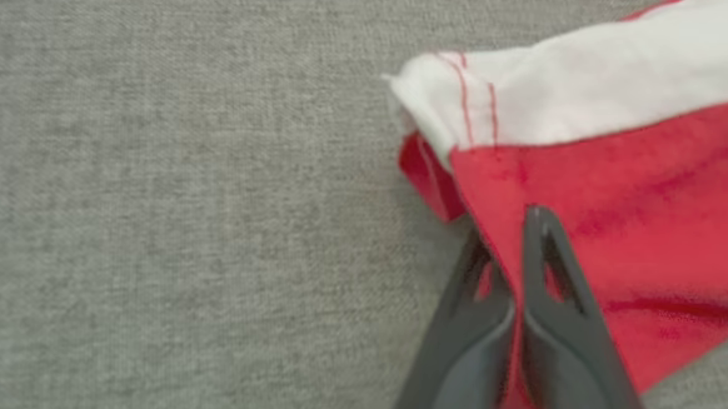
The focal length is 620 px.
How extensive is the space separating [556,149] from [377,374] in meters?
0.05

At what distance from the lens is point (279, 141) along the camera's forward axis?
0.430ft

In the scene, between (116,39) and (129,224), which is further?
(116,39)

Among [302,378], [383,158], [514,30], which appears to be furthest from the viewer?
[514,30]

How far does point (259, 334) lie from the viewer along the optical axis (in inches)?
4.40

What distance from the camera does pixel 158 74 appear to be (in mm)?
139

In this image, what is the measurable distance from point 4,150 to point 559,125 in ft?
0.34

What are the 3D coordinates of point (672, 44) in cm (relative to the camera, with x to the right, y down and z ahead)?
(6.1, -3.2, 11.2)

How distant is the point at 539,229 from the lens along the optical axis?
9.2cm

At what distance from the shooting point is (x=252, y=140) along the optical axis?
13.1 centimetres

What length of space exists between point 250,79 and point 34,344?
6.4 centimetres

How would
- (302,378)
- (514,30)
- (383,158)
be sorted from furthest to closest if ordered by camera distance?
(514,30) > (383,158) > (302,378)

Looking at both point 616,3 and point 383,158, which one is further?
point 616,3

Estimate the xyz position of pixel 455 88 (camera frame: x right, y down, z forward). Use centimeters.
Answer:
(1.7, -2.2, 11.2)

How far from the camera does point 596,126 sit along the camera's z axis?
11.1 cm

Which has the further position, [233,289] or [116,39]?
[116,39]

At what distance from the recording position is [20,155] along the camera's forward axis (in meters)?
0.13

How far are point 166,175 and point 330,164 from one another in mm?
30

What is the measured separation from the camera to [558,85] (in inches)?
4.39

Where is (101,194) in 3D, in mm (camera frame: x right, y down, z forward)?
(-47, -2, 124)

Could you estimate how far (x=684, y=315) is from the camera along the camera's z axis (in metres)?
0.11

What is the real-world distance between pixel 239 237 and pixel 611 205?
0.230 feet
